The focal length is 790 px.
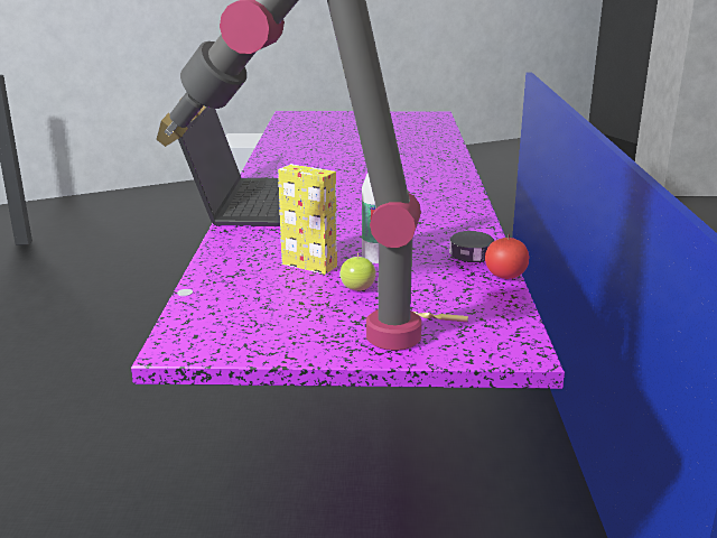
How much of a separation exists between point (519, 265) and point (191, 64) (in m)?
0.657

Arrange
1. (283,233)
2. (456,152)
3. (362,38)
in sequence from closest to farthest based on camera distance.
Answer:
(362,38), (283,233), (456,152)

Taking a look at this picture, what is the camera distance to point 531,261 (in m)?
2.572

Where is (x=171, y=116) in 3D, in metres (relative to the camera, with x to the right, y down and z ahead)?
(-0.254, -0.208, 1.070)

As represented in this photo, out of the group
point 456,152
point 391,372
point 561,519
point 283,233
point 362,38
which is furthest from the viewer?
point 456,152

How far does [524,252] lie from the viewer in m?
1.376

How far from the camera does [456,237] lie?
150.2 cm

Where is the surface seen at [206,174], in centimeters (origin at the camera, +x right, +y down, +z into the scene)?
(-32.6, -20.3, 168.6)

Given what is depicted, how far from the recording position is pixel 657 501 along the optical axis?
1431 mm

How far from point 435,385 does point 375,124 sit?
0.376 meters

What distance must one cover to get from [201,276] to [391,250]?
17.64 inches

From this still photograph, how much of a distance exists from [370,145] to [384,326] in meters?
0.271

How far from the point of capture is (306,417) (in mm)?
2154

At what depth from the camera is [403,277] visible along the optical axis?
3.723 feet

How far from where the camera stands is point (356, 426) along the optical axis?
6.940ft

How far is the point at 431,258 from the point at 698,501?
612mm

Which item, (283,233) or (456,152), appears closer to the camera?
(283,233)

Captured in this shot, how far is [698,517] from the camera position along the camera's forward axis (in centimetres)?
125.0

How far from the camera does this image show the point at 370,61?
1.026m

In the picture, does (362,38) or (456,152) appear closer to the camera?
(362,38)

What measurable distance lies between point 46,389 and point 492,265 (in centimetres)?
150.1

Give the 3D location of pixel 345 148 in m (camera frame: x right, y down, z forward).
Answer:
(-0.037, -0.347, 2.265)
